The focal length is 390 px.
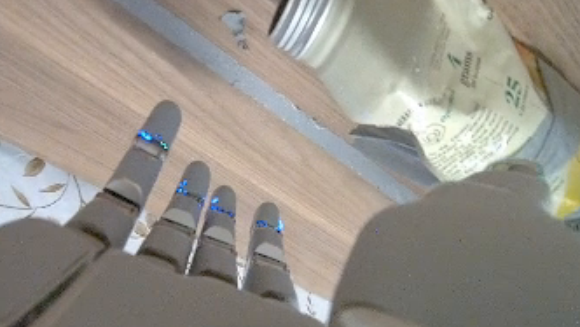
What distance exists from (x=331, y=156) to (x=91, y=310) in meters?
0.257

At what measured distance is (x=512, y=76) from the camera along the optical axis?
170mm

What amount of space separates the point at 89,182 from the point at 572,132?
1.288 feet

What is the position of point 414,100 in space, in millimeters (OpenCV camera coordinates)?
(45, -21, 158)

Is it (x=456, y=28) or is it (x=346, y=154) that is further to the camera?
(x=346, y=154)

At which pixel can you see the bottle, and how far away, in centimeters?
(439, 65), 15.8 centimeters

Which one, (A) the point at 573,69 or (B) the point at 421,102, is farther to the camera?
(A) the point at 573,69

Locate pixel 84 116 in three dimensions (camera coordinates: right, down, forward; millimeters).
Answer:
(-170, -36, 297)

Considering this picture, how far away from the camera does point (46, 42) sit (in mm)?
239

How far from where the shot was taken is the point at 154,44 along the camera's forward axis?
0.766 ft

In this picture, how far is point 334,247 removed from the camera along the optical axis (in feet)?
1.434

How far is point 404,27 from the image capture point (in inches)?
6.13

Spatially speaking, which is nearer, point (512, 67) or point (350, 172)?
point (512, 67)

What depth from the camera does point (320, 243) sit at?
0.435 meters

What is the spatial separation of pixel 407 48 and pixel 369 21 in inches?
0.67

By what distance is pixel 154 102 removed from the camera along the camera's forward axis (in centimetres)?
27.5

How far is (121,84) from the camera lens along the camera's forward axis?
0.263m

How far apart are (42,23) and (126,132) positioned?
0.334 ft
